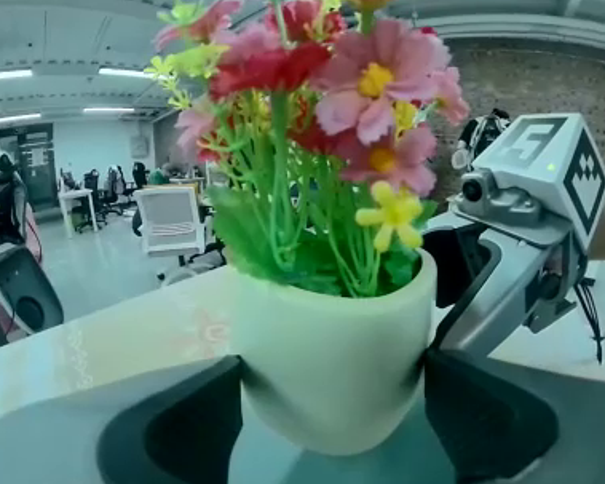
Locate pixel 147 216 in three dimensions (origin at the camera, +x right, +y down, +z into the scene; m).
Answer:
(-1.202, -0.195, 1.724)

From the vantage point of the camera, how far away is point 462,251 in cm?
17.7

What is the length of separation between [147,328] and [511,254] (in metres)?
0.384

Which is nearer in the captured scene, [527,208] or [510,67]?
[527,208]

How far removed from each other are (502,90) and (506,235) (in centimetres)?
299.4

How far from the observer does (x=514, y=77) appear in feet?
5.405

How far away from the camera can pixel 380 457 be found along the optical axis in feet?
0.422

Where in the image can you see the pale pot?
(332, 357)

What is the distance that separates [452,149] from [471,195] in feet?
9.211

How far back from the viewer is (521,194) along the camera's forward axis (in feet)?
0.422

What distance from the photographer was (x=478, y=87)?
1.920 metres

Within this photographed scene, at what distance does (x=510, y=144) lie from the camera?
147mm

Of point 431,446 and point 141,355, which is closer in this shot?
point 431,446

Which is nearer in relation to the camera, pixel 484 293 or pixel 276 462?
pixel 484 293

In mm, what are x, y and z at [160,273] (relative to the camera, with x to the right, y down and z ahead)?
(-1387, 309, 2198)

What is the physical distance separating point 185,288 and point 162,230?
169.2 cm

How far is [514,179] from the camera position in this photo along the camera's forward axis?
131mm

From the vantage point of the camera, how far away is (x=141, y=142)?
5191 millimetres
